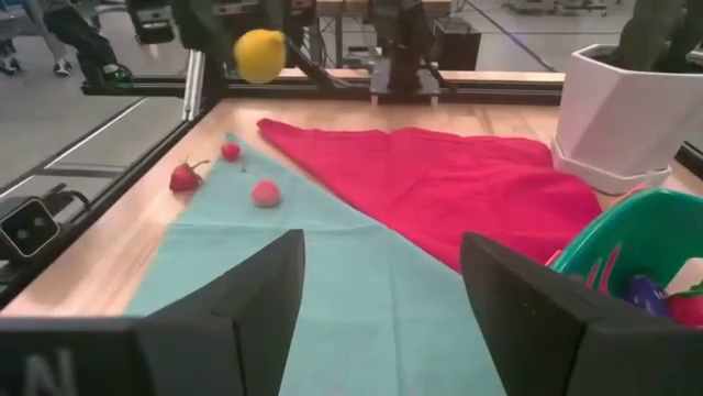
To keep clear of the lemon at pixel 259,45, which way should the gripper head, left or right, from the camera's view? -> Right
Swiping the strawberry at pixel 187,180 away from the gripper: right or left, from the camera's view? -> Left
To get the strawberry at pixel 187,180 closer to the gripper, should someone slide it left or right in the camera image? -> Right
